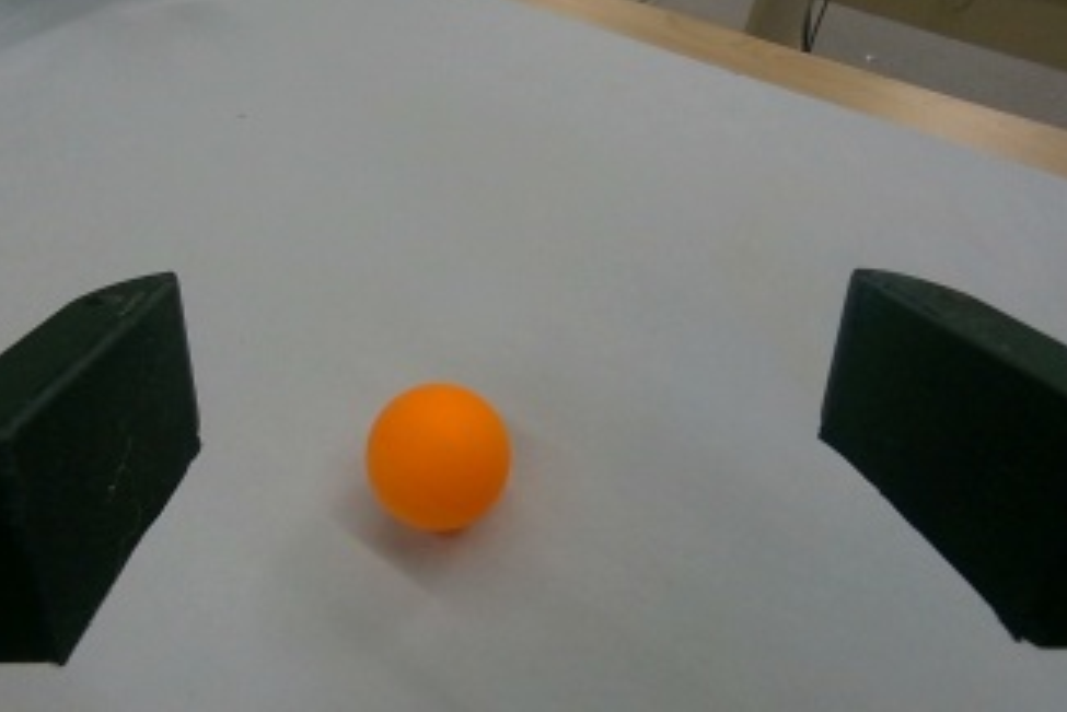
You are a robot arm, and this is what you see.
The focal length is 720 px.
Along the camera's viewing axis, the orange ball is eighteen centimetres out.
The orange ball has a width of four centimetres.
